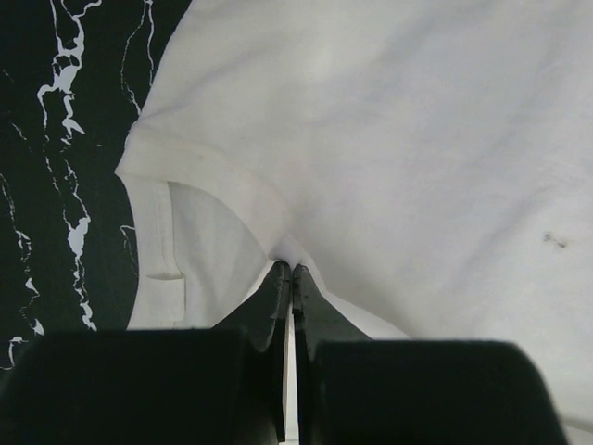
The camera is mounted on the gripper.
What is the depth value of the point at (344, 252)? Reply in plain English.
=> The point at (344, 252) sits about 224 mm away.
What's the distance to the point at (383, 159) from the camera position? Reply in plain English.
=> Its depth is about 208 mm.
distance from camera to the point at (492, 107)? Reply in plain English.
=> Looks like 197 mm.
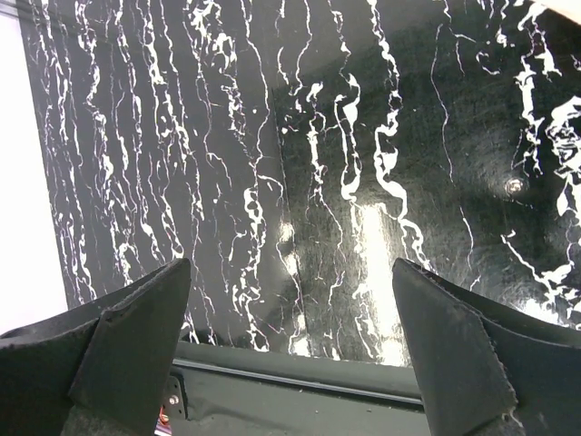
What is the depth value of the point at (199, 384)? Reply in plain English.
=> The point at (199, 384) sits about 516 mm away.
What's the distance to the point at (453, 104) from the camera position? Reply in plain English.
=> Its depth is about 296 mm.
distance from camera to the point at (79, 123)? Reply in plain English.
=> Looks like 627 mm.
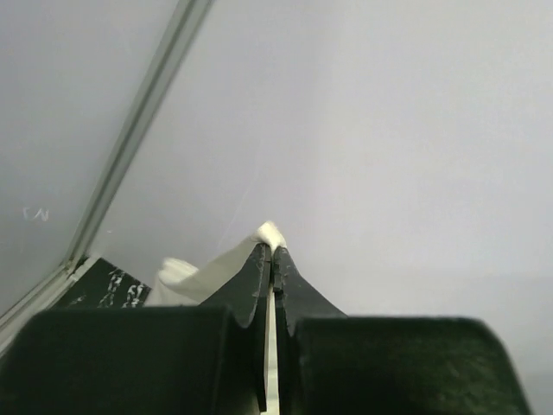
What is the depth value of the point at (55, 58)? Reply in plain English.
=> The point at (55, 58) sits about 302 mm away.
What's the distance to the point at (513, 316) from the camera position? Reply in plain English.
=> Its depth is about 646 mm.
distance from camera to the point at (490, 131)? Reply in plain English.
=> Looks like 479 mm.
